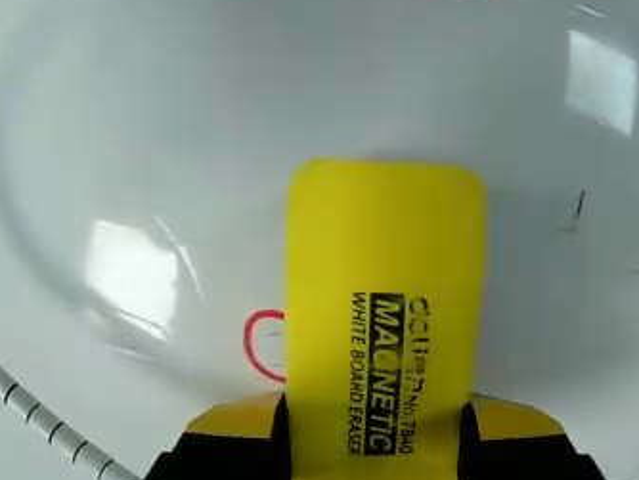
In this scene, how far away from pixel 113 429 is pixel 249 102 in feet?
0.448

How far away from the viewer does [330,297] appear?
0.094m

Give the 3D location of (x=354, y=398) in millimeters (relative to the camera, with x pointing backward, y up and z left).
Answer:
(-95, -40, -8)

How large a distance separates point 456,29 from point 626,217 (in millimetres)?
103

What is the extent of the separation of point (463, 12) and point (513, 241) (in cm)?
8.9

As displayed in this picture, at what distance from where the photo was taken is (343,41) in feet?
0.424

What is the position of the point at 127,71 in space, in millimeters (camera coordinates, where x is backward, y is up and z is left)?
(-131, 62, 75)

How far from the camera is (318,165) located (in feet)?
0.316

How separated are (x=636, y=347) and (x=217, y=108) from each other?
0.195 m

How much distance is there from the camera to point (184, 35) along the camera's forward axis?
13.0cm

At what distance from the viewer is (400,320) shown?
3.66 inches

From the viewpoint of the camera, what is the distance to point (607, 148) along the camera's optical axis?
0.128 meters

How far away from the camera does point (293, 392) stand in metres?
0.098

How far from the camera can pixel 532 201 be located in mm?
130

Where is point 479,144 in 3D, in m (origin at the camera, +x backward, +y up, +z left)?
(-0.129, 0.033, -0.055)

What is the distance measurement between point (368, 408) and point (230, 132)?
96 millimetres

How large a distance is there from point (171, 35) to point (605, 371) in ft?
0.721

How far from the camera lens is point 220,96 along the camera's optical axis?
13.1cm
